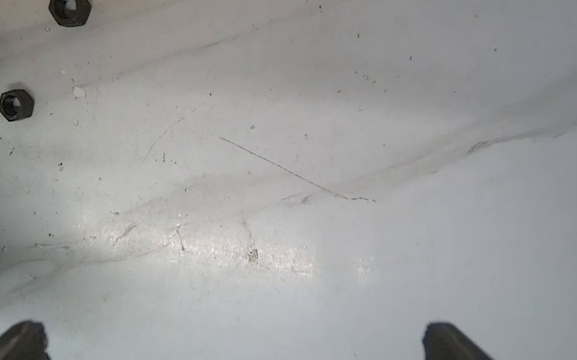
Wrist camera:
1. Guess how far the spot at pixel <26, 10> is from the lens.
0.218 metres
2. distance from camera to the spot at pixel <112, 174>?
0.240 metres
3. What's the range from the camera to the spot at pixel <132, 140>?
0.235 metres
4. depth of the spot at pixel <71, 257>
0.251 metres
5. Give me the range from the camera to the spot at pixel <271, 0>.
0.219 metres
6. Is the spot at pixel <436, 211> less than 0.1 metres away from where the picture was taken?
nope
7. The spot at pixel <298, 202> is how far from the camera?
0.244 metres
